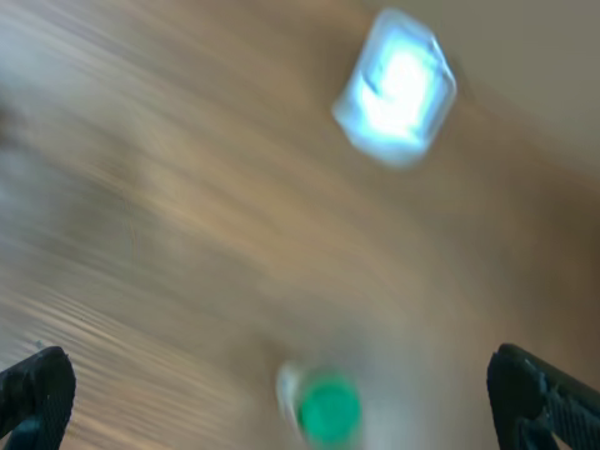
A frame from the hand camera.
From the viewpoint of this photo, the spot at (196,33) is 49 cm away.
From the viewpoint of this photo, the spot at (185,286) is 45 cm away.
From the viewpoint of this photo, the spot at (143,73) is 46 cm away.
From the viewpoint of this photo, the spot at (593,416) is 7 cm away.
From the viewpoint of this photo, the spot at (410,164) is 58 cm away.
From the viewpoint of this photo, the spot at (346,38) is 57 cm away.
